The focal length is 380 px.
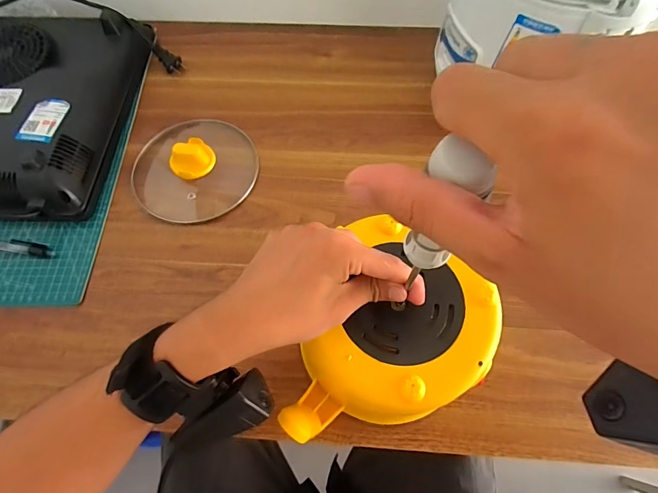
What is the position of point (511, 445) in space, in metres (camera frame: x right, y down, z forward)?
(0.169, 0.185, 0.355)

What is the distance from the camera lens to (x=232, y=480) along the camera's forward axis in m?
0.48

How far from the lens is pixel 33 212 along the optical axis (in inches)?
17.18

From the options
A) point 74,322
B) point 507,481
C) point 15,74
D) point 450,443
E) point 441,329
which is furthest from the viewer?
point 507,481

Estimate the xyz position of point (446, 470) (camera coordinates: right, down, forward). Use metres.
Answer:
(0.146, 0.280, 0.475)

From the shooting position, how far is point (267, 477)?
1.687 feet

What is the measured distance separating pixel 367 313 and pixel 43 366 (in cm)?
35.7

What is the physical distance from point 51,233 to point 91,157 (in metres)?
0.10

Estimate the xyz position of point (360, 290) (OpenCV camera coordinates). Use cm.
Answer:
(2.2, 3.0, 26.2)

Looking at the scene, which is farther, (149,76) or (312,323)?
(149,76)

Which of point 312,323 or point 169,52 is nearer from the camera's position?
point 312,323

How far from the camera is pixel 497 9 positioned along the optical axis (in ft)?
1.23

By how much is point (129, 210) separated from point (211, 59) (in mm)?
279

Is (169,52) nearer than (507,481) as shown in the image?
Yes

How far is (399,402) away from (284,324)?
0.10 metres

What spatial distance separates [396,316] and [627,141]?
0.747ft

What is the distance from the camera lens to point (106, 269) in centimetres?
43.4

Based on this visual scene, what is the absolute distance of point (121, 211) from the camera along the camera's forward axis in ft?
1.54

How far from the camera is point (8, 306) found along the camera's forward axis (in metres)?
0.42

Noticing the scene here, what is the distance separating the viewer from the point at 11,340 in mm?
404

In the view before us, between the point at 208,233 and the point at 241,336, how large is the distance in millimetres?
264

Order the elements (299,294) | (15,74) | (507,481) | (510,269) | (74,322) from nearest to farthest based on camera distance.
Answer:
(510,269) → (299,294) → (74,322) → (15,74) → (507,481)

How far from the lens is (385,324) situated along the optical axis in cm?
29.1
